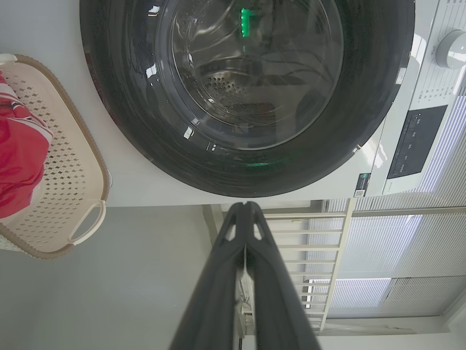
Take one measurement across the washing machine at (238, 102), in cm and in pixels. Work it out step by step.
Physical size ~ 64.0 cm
Opposite edges: (103, 102), (452, 102)
Size in pixels = 452 - 103 = 349 px
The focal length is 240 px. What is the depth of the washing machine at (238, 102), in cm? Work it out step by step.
Distance from the camera = focal length * physical size / size in pixels = 240 * 64.0 / 349 = 44.0 cm
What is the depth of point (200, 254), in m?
1.668
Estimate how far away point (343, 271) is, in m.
2.519
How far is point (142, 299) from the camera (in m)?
0.909
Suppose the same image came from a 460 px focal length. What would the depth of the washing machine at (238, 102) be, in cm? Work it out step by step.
Distance from the camera = focal length * physical size / size in pixels = 460 * 64.0 / 349 = 84.4 cm
